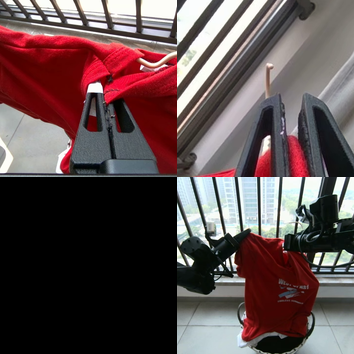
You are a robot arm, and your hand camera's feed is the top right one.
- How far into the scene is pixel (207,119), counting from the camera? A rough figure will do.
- 133 centimetres
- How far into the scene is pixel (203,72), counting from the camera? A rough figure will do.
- 109 centimetres
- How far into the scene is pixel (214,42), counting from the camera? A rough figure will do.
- 100 centimetres
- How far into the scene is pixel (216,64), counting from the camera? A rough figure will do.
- 112 centimetres
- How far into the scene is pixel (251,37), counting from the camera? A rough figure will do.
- 122 centimetres
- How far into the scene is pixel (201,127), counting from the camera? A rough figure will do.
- 132 centimetres
